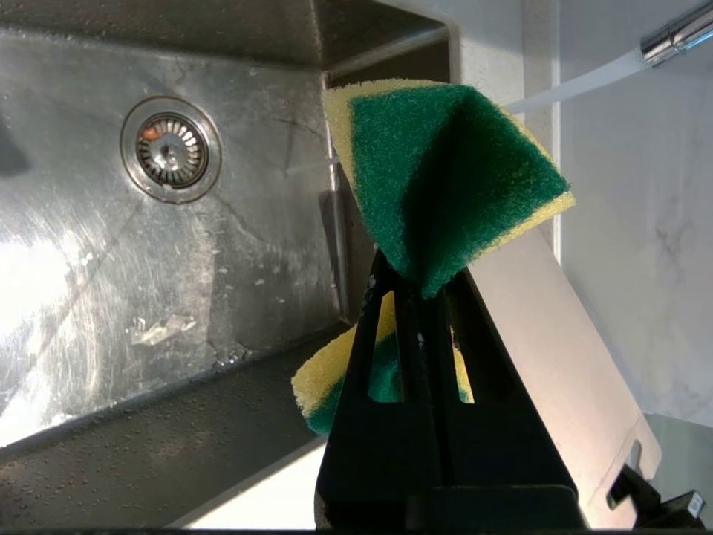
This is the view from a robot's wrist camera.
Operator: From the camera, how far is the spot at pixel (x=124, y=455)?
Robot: About 16.7 inches.
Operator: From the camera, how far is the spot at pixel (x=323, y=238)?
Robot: About 25.8 inches.
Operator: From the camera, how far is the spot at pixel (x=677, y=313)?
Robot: About 21.0 inches.
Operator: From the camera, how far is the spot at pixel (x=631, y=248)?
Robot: About 21.8 inches.
